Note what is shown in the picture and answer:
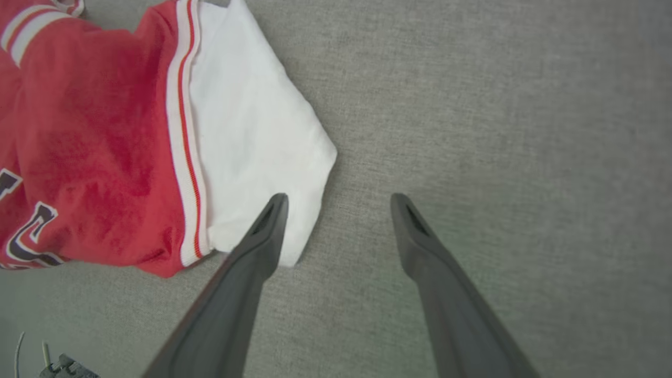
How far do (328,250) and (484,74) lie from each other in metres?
0.122

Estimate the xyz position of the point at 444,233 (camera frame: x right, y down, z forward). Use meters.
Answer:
(0.054, 0.024, 0.125)

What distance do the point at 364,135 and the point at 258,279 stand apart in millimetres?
91

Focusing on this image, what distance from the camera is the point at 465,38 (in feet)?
0.448

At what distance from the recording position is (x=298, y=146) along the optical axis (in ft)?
0.426

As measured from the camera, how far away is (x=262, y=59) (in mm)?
137

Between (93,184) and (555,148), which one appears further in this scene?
(93,184)

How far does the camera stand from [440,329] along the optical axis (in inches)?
2.57

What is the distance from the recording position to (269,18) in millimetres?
162

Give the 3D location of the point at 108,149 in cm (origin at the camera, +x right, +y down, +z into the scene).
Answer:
(-12.7, -2.0, 14.0)

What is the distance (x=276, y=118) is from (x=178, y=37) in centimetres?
9.1

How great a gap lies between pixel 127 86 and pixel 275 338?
0.165 metres

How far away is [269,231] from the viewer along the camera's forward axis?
8.6 cm

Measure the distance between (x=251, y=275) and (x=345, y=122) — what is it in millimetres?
95

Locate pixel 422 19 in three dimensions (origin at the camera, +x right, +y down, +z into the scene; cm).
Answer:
(5.0, -9.4, 14.3)

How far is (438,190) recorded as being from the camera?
127mm

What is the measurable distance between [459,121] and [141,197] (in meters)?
0.184

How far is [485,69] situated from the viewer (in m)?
0.132

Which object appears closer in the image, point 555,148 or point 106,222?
point 555,148

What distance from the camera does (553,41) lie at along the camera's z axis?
0.129 metres
